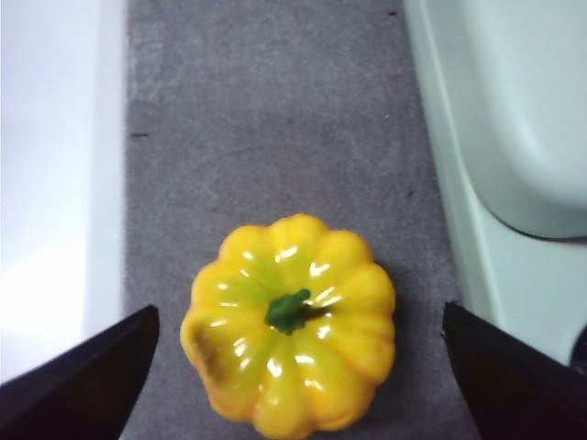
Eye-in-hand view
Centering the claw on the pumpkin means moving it 0.5 cm left and 0.7 cm down.
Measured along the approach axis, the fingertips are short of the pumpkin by 0.8 cm.
